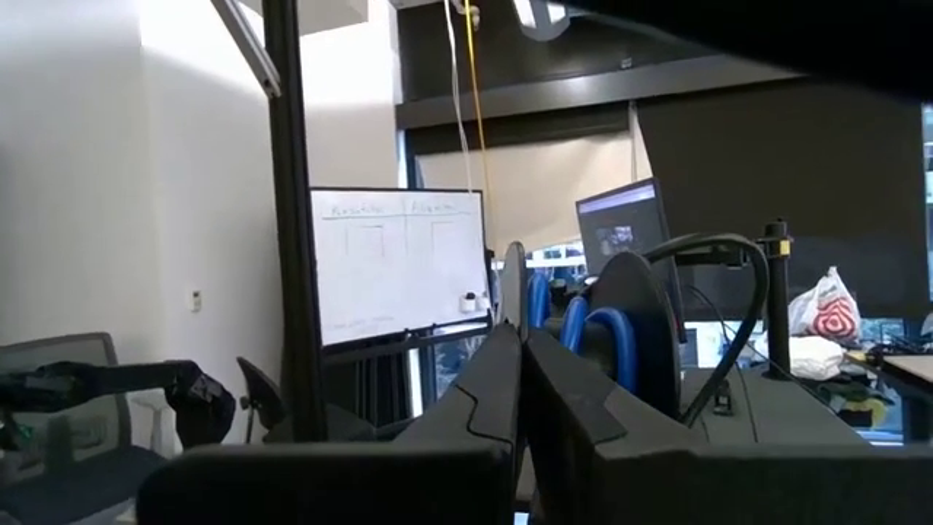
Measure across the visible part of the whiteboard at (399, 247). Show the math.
Physical size ≈ 90.3 cm
Edge pixels: (395, 190), (405, 328)
Size in the image = √((405 − 395)² + (328 − 190)²) = 138 px
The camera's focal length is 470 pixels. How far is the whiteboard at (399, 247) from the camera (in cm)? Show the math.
Distance from the camera = focal length × physical size / size in the image = 470 × 90.3 / 138 = 307.5 cm
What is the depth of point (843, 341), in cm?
262.5
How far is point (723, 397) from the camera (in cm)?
104.4
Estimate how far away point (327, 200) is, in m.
2.768
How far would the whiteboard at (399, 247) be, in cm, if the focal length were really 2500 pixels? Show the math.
Distance from the camera = focal length × physical size / size in the image = 2500 × 90.3 / 138 = 1635.9 cm
